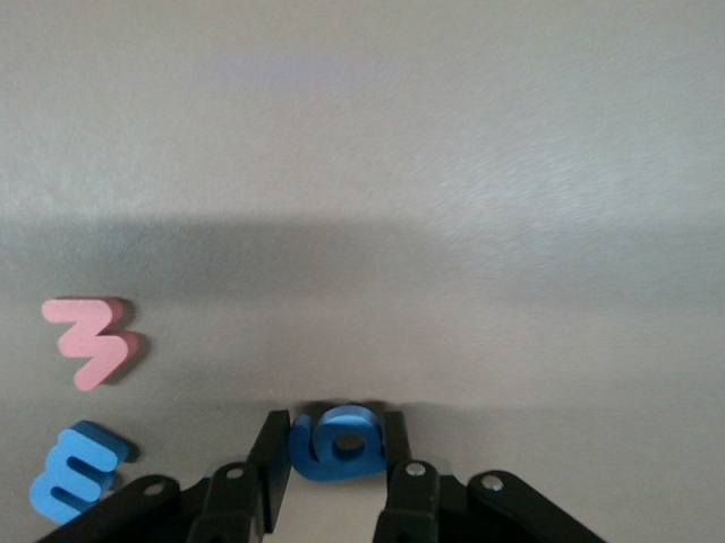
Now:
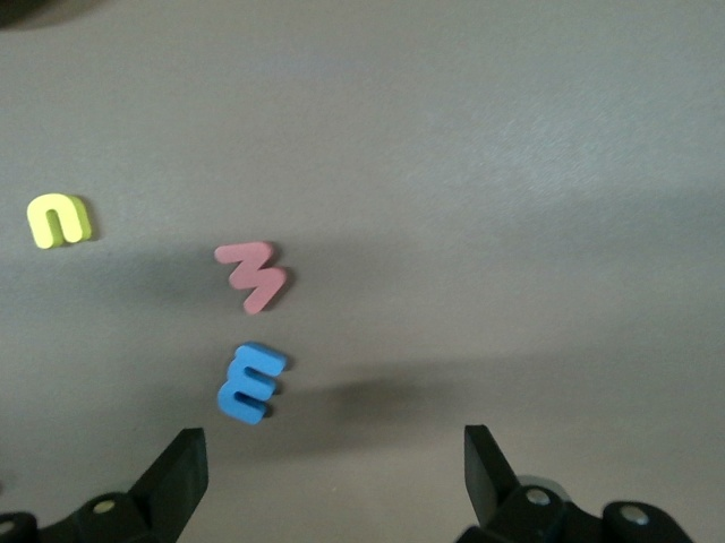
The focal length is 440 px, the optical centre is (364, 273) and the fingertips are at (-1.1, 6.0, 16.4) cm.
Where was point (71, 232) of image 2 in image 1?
out of view
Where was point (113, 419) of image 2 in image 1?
out of view
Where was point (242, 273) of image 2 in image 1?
[75, 337]
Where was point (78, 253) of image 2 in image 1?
out of view
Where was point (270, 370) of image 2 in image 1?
[101, 464]
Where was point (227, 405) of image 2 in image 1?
[41, 502]
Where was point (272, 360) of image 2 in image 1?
[105, 452]
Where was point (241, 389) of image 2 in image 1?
[62, 484]
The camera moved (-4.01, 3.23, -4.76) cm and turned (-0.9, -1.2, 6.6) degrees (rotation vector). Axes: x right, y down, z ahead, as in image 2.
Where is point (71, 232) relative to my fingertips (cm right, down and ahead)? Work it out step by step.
Same point in image 1: out of view, so can't triangulate
Estimated depth ≈ 20.7 cm
Right of the camera ≈ -14.0 cm
Down from the camera ≈ -1.9 cm
Offset = (right, down, depth) − fingertips = (-14.0, -1.9, 20.7) − (-1.1, 6.0, 16.4) = (-12.9, -7.9, 4.3) cm
Would the fingertips close on that exact spot? no
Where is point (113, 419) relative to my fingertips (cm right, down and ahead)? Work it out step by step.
Same point in image 1: out of view, so can't triangulate
Estimated depth ≈ 22.5 cm
Right of the camera ≈ -13.0 cm
Down from the camera ≈ 7.6 cm
Offset = (right, down, depth) − fingertips = (-13.0, 7.6, 22.5) − (-1.1, 6.0, 16.4) = (-11.9, 1.6, 6.1) cm
Would the fingertips close on that exact spot? no
